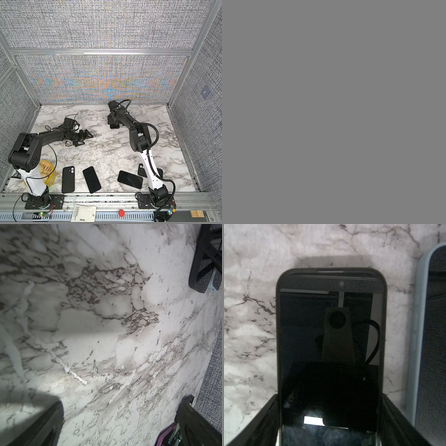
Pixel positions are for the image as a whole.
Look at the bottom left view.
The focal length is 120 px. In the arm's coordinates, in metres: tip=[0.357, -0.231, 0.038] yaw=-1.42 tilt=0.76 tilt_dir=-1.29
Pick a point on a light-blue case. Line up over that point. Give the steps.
Light-blue case: at (212, 286)
Going straight down, the gripper lands at: (94, 386)
Error right in the image ≈ 0.286 m
Error up in the image ≈ 0.081 m
Image right, in the arm's axes = (cos(yaw), sin(yaw)) = (cos(-1.42), sin(-1.42)) = (0.150, -0.989)
Image up, in the arm's axes = (-sin(yaw), cos(yaw)) = (0.989, 0.150)
Move = error right * image right + error up * image up = 0.286 * (0.150, -0.989) + 0.081 * (0.989, 0.150) = (0.123, -0.271) m
Target = tip + move = (0.357, -0.231) + (0.123, -0.271) = (0.480, -0.502) m
Distance to move = sqrt(0.123^2 + (-0.271)^2) = 0.298 m
Lined up before moving (within 0.02 m)? 0.298 >= 0.02, so no
